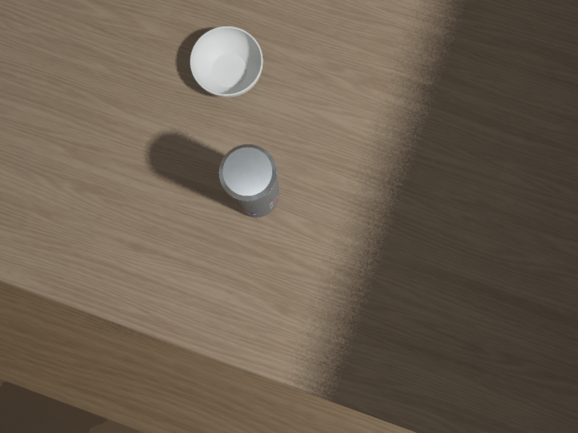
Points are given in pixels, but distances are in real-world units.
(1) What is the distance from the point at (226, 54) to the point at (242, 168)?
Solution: 8 inches.
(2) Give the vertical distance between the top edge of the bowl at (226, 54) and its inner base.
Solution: 1 inch.
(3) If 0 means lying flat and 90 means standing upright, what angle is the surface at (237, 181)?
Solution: 0°.
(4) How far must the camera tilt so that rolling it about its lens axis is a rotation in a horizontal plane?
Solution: 7°.
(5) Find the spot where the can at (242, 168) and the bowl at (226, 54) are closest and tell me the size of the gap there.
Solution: 3 inches.
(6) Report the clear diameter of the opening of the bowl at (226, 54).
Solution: 3 inches.
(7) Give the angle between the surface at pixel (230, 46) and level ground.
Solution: 38°.
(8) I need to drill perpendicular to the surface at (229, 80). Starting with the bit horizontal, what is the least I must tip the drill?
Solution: 90°.
